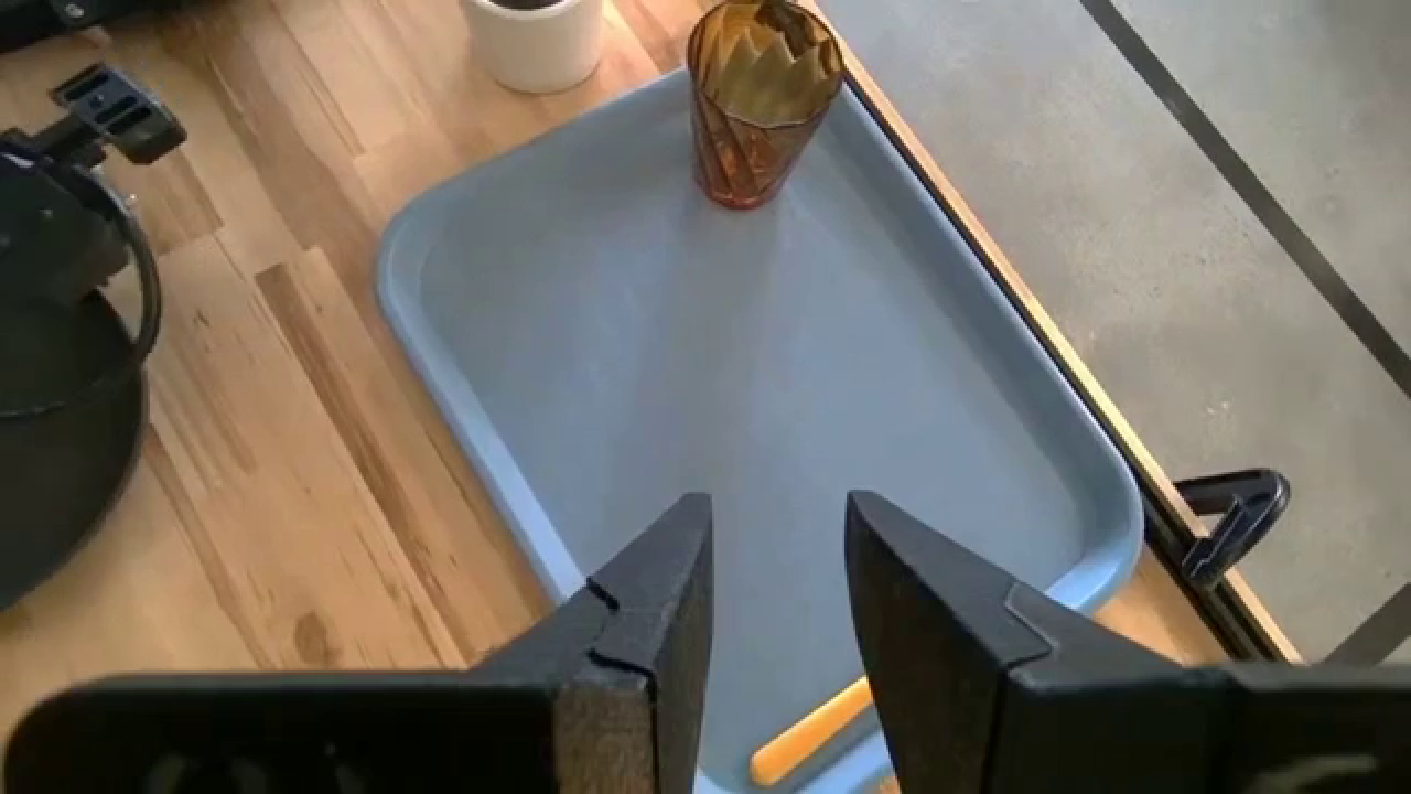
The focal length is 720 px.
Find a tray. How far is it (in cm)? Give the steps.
Pixel: (772, 356)
Endpoints: (520, 544), (982, 267)
Size in the image = sqrt((982 - 520)^2 + (544 - 267)^2) = 539 px
True size ≈ 35.2 cm
Depth = focal length * true size / size in the image = 720 * 35.2 / 539 = 47.0 cm
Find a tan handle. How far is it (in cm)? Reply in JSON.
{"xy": [816, 728], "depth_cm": 42.0}
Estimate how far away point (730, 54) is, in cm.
40.8
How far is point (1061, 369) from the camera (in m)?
0.484
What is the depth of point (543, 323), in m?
0.467
